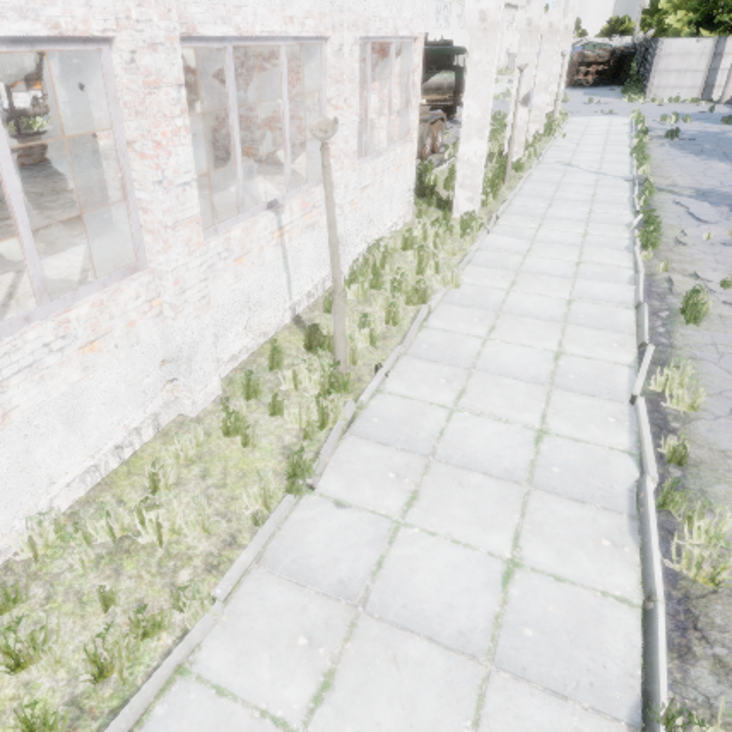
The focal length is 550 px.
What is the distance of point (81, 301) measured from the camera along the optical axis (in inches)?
191

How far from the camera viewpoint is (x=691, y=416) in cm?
695

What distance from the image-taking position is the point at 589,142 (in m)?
23.9

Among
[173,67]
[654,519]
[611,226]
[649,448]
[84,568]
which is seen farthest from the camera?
[611,226]

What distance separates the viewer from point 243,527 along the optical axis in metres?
5.13

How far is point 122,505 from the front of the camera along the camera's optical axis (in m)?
4.79

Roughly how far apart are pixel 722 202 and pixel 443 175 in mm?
7717

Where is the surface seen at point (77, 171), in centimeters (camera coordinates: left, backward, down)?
(758, -1332, -510)

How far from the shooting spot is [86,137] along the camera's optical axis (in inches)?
618

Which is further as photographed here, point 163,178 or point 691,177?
point 691,177

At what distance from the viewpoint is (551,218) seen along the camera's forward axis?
14.1 metres

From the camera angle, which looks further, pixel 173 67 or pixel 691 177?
pixel 691 177

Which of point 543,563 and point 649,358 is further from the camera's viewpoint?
point 649,358

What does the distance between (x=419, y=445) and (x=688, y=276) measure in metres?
7.46

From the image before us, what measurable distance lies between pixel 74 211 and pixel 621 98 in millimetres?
41820

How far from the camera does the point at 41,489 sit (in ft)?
15.9

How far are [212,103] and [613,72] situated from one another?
49.1 metres

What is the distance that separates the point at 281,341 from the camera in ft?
27.1

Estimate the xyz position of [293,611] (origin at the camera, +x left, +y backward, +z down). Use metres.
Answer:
(0.61, -4.45, 1.94)

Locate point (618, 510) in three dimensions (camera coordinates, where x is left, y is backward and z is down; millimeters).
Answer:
(-2345, -5584, 1347)

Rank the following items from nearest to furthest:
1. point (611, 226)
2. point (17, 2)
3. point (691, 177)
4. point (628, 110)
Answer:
point (17, 2), point (611, 226), point (691, 177), point (628, 110)

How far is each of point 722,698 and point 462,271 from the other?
7.26 m

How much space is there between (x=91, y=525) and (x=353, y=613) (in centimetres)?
248
